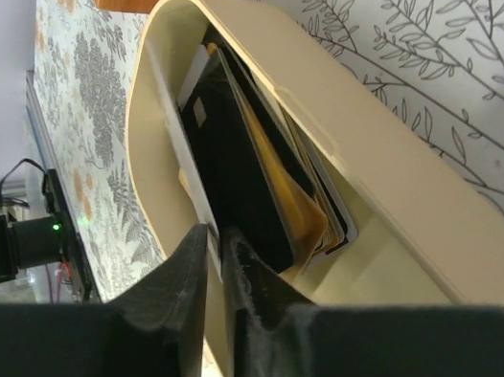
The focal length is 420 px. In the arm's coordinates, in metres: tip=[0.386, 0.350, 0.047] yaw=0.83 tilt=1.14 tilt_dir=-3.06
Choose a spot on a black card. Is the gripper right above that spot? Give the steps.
Black card: at (240, 155)
Where the gripper would land: (297, 213)
Gap right in the picture ≈ 0.003 m
Gap up in the picture ≈ 0.027 m
Picture right, in the arm's axes = (cos(yaw), sin(yaw)) = (cos(0.83), sin(0.83)) = (0.675, 0.738)
Picture up, in the arm's axes = (-sin(yaw), cos(yaw)) = (-0.738, 0.675)
Move = gap right × picture right + gap up × picture up = 0.003 × (0.675, 0.738) + 0.027 × (-0.738, 0.675) = (-0.018, 0.020) m
Target = tip + move = (0.386, 0.350) + (-0.018, 0.020) = (0.368, 0.370) m
Length of the move = √((-0.018)² + 0.020²) = 0.027 m
Lined up (within 0.02 m)? 0.027 ≥ 0.02, so no
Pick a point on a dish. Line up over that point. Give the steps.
Dish: at (402, 175)
Where the gripper would land: (297, 213)
Gap right in the picture ≈ 0.065 m
Gap up in the picture ≈ 0.030 m
Picture right, in the arm's axes = (cos(yaw), sin(yaw)) = (cos(0.83), sin(0.83)) = (0.675, 0.738)
Picture up, in the arm's axes = (-sin(yaw), cos(yaw)) = (-0.738, 0.675)
Move = gap right × picture right + gap up × picture up = 0.065 × (0.675, 0.738) + 0.030 × (-0.738, 0.675) = (0.022, 0.068) m
Target = tip + move = (0.386, 0.350) + (0.022, 0.068) = (0.408, 0.418) m
Length of the move = √(0.022² + 0.068²) = 0.071 m
Already lined up (within 0.02 m)? 0.071 ≥ 0.02, so no
